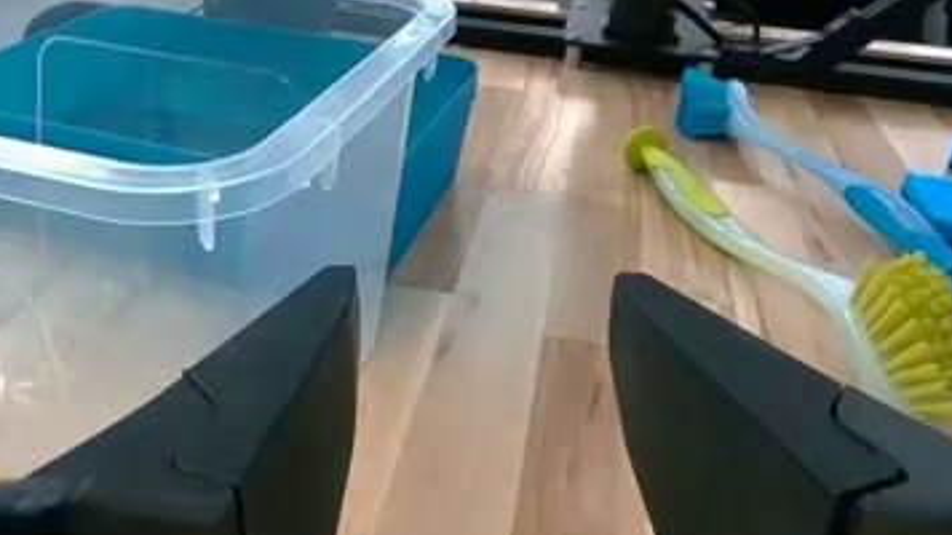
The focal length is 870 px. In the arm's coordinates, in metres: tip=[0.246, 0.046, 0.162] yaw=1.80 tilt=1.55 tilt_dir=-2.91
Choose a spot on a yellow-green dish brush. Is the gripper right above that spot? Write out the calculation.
Yellow-green dish brush: at (926, 354)
Spot straight below the gripper: below the picture
Error right in the picture ≈ 0.193 m
Error up in the picture ≈ 0.192 m
Picture right, in the arm's axes = (cos(yaw), sin(yaw)) = (cos(1.80), sin(1.80)) = (-0.227, 0.974)
Picture up, in the arm's axes = (-sin(yaw), cos(yaw)) = (-0.974, -0.227)
Move = error right × picture right + error up × picture up = 0.193 × (-0.227, 0.974) + 0.192 × (-0.974, -0.227) = (-0.231, 0.144) m
Goal = tip + move = (0.246, 0.046) + (-0.231, 0.144) = (0.015, 0.190) m
Distance to move = √((-0.231)² + 0.144²) = 0.272 m
Lined up (within 0.02 m)? 0.272 ≥ 0.02, so no
